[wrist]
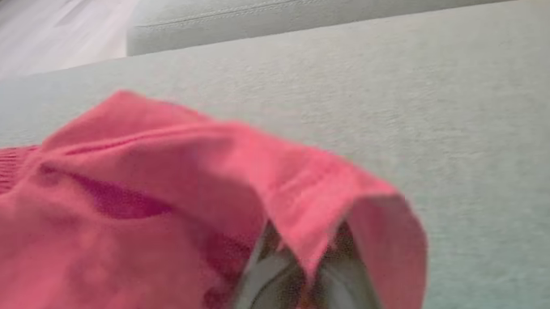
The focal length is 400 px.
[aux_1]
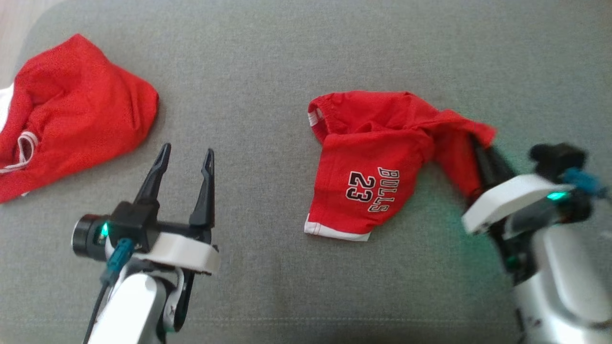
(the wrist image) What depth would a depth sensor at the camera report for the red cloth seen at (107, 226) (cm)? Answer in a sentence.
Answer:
In camera coordinates, the red cloth seen at (107, 226) has a depth of 12.2 cm.
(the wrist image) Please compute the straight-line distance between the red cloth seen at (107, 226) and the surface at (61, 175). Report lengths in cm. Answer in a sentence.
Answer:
The direct distance between the red cloth seen at (107, 226) and the surface at (61, 175) works out to 2.3 cm.
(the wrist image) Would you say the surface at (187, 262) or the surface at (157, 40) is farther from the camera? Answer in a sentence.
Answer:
Looking at the surface at (187, 262) and the surface at (157, 40), the one further back is the surface at (157, 40).
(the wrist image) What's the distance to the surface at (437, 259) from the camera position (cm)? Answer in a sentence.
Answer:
The distance from the camera to the surface at (437, 259) is 16.1 cm.
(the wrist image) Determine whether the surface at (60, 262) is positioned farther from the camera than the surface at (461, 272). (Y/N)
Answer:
N.
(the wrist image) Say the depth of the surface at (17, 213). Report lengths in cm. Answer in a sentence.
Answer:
The surface at (17, 213) has a depth from the camera of 13.3 cm.
